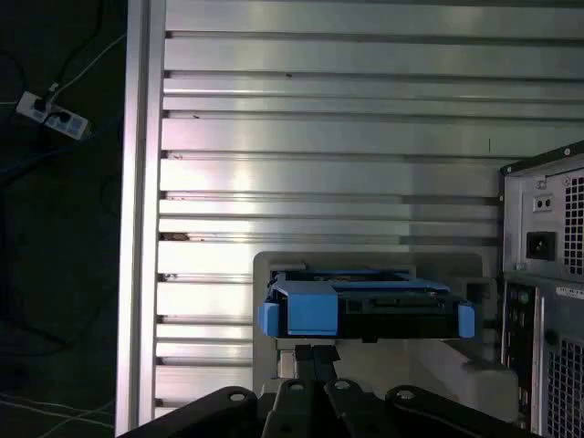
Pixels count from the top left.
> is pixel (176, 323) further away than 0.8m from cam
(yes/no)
No.
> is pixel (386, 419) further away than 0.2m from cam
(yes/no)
No.
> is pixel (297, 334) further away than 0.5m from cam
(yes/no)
No.
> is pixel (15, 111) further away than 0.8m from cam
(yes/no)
Yes.
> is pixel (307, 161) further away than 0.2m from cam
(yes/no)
Yes.
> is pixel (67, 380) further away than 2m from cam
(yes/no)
No.
